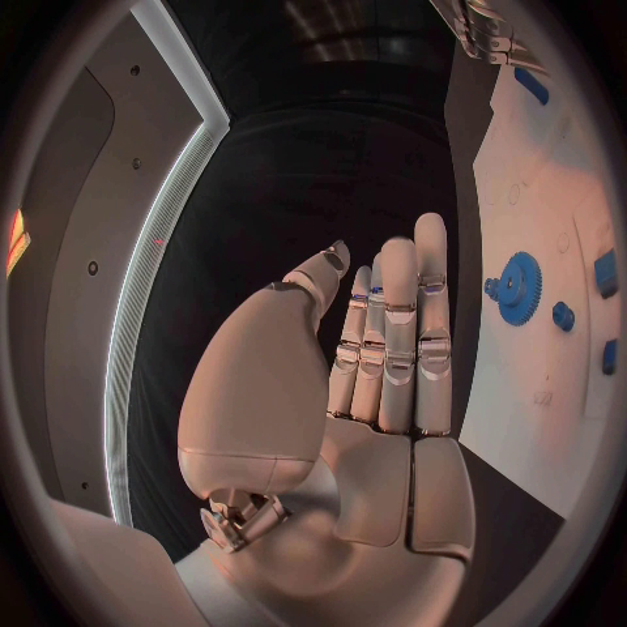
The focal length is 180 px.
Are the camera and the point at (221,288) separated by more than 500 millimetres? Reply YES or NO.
YES

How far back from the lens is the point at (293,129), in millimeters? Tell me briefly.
Estimated at 887 millimetres.

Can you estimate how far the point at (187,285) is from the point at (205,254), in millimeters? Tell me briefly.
Somewhere around 189 millimetres.

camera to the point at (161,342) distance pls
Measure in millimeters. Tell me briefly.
The depth is 881 millimetres.

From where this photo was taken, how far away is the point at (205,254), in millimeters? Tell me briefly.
891 millimetres, roughly.

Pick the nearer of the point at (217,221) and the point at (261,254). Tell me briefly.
Should be the point at (261,254).

